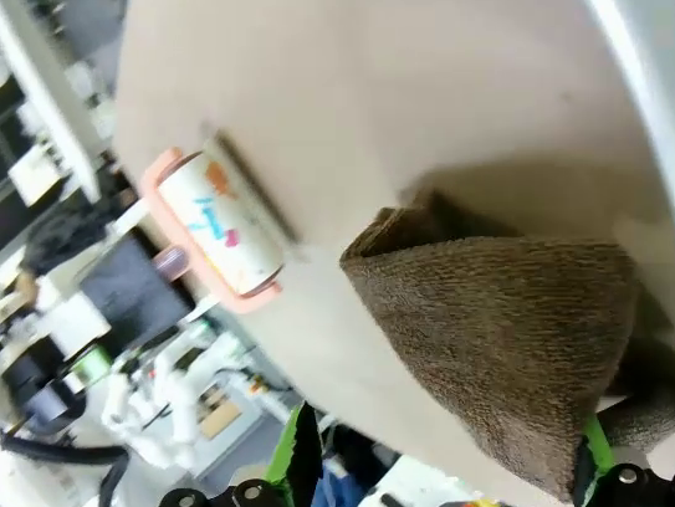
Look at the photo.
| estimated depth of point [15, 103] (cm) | 444 |
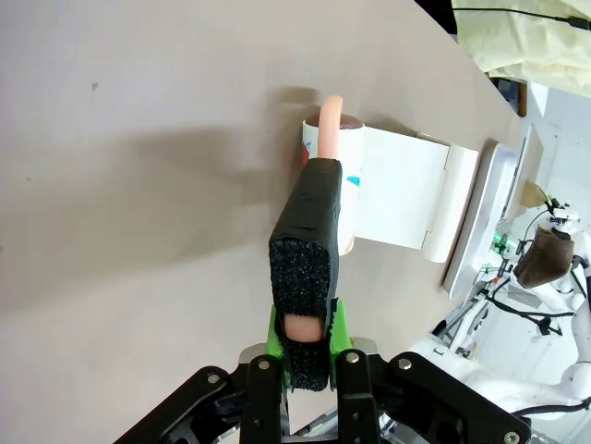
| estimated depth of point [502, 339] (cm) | 350 |
